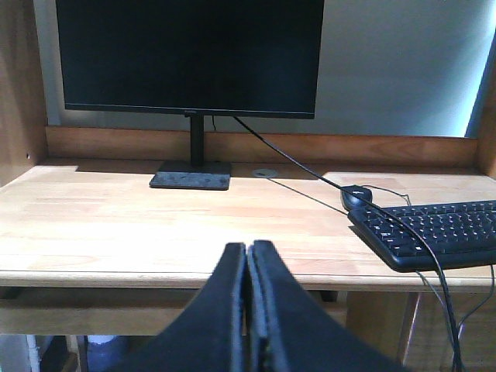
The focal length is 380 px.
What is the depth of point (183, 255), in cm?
58.9
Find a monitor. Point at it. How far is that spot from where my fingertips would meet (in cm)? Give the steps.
Where the fingertips would meet: at (249, 268), depth: about 12.0 cm
Monitor: at (189, 55), depth: about 78.9 cm
Ahead = object depth - fingertip depth = 78.9 - 12.0 = 66.9 cm
Right of the fingertips: about -12.3 cm
Down from the fingertips: about -27.1 cm
Straight-line distance = sqrt(ahead^2 + right^2 + down^2) = sqrt(66.9^2 + (-12.3)^2 + (-27.1)^2) = 73.2 cm
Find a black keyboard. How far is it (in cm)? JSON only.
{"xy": [434, 232], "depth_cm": 61.9}
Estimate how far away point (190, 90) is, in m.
0.813
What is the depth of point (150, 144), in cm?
106.1
